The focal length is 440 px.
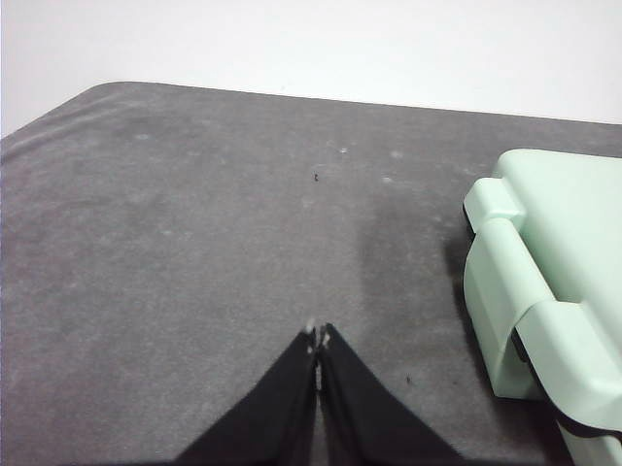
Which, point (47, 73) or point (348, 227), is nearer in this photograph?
point (348, 227)

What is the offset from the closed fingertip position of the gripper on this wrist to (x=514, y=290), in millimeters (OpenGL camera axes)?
(99, 0, -103)

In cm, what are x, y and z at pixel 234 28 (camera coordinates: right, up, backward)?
(-12.2, 29.8, -64.4)

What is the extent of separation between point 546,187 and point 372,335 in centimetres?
14.6

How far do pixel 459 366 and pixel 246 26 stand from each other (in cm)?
56.7

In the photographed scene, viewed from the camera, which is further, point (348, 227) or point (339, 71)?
point (339, 71)

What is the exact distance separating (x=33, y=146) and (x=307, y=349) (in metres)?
0.502

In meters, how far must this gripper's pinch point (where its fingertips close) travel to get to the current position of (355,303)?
0.186

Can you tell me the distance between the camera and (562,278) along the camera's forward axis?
22.0cm

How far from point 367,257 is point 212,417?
0.173m

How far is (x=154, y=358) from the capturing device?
0.256m

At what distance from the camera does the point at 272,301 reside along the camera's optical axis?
0.302 m

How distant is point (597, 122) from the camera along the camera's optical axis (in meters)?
0.685

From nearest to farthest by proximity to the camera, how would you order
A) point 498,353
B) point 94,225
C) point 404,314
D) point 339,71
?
1. point 498,353
2. point 404,314
3. point 94,225
4. point 339,71

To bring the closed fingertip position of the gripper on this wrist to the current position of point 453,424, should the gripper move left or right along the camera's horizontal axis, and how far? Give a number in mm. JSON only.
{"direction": "right", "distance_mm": 70}

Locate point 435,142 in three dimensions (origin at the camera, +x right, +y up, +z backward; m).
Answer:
(0.152, 0.118, -0.571)

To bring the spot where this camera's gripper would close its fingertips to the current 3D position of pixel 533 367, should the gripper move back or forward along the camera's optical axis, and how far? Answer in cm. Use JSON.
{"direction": "forward", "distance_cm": 7.4}

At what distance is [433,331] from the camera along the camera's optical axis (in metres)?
0.289

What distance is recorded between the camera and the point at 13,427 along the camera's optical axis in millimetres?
216

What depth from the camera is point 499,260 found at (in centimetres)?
24.8

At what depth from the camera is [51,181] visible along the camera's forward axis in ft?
1.381

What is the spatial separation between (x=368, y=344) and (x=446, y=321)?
0.194 feet

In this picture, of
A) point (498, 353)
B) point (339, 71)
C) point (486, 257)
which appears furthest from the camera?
point (339, 71)

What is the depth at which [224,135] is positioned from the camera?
54.3 centimetres

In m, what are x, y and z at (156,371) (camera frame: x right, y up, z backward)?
(-0.091, -0.078, -0.249)

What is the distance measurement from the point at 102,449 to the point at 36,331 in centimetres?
9.8

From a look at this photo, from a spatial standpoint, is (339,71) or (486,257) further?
(339,71)
